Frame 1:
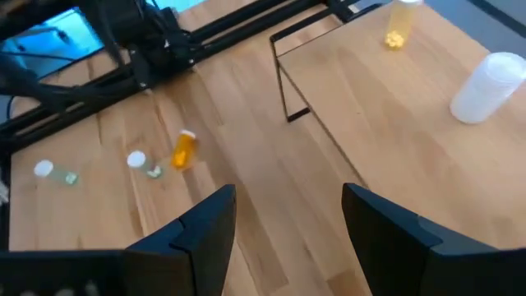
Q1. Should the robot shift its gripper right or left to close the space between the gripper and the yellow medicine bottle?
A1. Right

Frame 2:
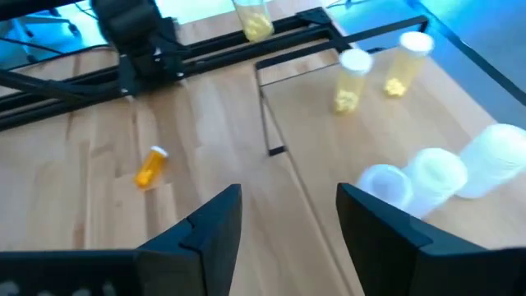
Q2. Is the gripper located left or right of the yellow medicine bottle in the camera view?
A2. Right

